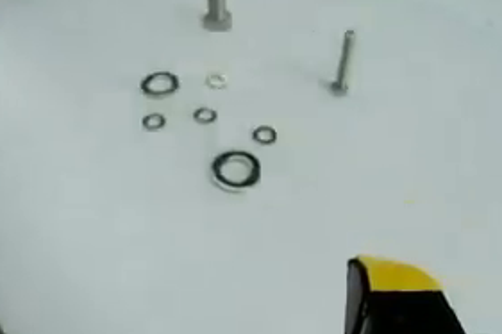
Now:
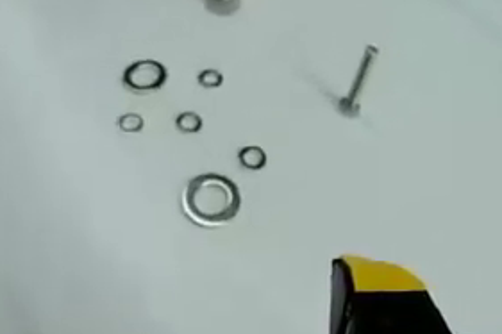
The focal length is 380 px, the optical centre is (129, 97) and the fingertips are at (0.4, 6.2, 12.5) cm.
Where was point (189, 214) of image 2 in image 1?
[217, 183]
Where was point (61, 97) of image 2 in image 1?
[85, 108]
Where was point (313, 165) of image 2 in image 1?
[316, 136]
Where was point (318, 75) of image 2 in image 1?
[310, 67]
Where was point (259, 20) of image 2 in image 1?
[252, 32]
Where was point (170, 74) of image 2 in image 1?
[182, 80]
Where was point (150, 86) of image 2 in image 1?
[166, 92]
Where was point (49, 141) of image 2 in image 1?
[79, 144]
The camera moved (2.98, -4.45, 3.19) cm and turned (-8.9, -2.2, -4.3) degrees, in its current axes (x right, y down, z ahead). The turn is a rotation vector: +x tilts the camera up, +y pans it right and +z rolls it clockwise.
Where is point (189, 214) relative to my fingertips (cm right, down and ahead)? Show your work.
Match in image 1: (217, 183)
Lens distortion: small
With the camera's turn undone = (217, 183) rotated by (8.9, 2.2, 4.3) degrees = (226, 130)
Disparity in y = 130 - 214 = -84 px
Pixels from centre = 130 - 97 = 33 px
Depth = (focal length × move down - pixels from centre × move ahead) / disparity = (380 × (-4.45) - 33 × 3.19) / (-84) = (-1691 - 105.27) / (-84) = -1796.27 / (-84) = 21.4 cm
Right of the camera ≈ 3.5 cm
Down from the camera ≈ 6.8 cm
From the fingertips = (right, down, depth) - fingertips = (3.5, 6.8, 21.4) - (0.4, 6.2, 12.5) = (3.1, 0.6, 8.9) cm
Would the fingertips close on that exact spot? no
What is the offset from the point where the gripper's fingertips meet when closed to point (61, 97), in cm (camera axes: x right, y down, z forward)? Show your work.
Match in image 1: (85, 108)
Lens distortion: small
With the camera's turn undone = (85, 108) rotated by (8.9, 2.2, 4.3) degrees = (101, 46)
Disparity in y = 46 - 97 = -51 px
Pixels from centre = 46 - 97 = -51 px
Depth = (focal length × move down - pixels from centre × move ahead) / disparity = (380 × (-4.45) - (-51) × 3.19) / (-51) = (-1691 - (-162.69)) / (-51) = -1528.31 / (-51) = 30.0 cm
Right of the camera = (x - centre x) × depth / focal length = (61 - 129) × 30.0 / 380 = -5.4 cm
Down from the camera = (y - centre y) × depth / focal length = (97 - 97) × 30.0 / 380 = 0.0 cm
From the fingertips = (right, down, depth) - fingertips = (-5.4, 0.0, 30.0) - (0.4, 6.2, 12.5) = (-5.8, -6.2, 17.5) cm
Would the fingertips close on that exact spot? no
